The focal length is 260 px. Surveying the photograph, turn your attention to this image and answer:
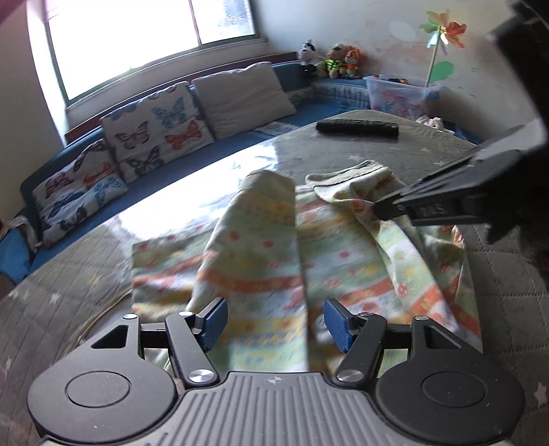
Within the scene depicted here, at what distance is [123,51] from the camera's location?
60.30 inches

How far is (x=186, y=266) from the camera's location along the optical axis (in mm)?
248

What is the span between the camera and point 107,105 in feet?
5.296

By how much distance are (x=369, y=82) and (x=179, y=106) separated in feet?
3.875

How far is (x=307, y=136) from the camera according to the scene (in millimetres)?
454

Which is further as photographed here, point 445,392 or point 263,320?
point 263,320

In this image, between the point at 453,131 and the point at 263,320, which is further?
the point at 453,131

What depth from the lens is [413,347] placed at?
0.069 meters

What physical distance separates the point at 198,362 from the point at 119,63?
268.1 cm

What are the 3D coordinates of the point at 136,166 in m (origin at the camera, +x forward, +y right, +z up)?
(1.310, -0.842, 0.444)

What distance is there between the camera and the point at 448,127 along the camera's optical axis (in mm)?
1107

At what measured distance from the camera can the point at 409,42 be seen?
1077 millimetres

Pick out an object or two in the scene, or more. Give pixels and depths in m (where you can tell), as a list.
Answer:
- patterned garment (274, 247): 0.232 m
- clear plastic bin (398, 94)
- paper pinwheel (444, 33)
- grey quilted table cover (394, 144): 0.388 m
- black remote control (357, 128): 0.436 m

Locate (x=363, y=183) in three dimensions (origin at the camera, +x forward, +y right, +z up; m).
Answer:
(0.262, 0.095, 0.062)

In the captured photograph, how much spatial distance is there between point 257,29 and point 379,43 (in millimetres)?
1541

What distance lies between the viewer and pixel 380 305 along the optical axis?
0.177 meters

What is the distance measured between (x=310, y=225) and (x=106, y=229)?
12.44 inches

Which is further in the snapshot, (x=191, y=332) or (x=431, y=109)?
(x=431, y=109)
